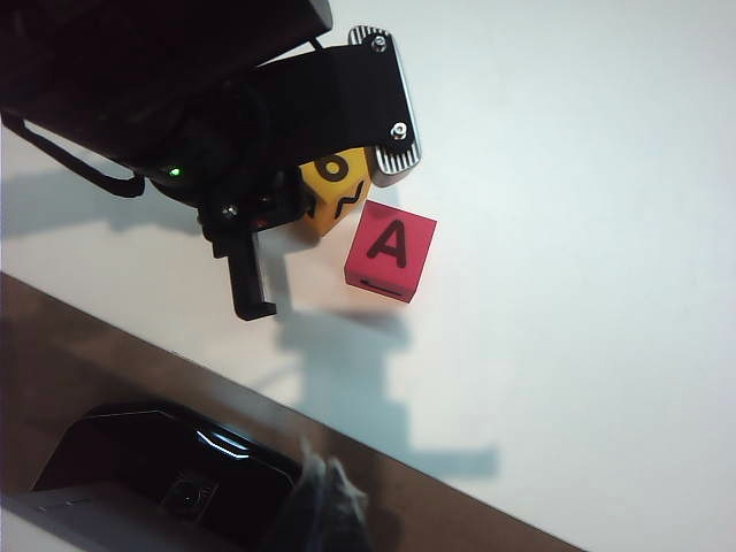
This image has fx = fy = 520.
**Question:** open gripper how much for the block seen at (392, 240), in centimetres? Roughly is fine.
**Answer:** 5 centimetres

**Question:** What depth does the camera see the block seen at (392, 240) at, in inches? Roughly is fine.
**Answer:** 14 inches

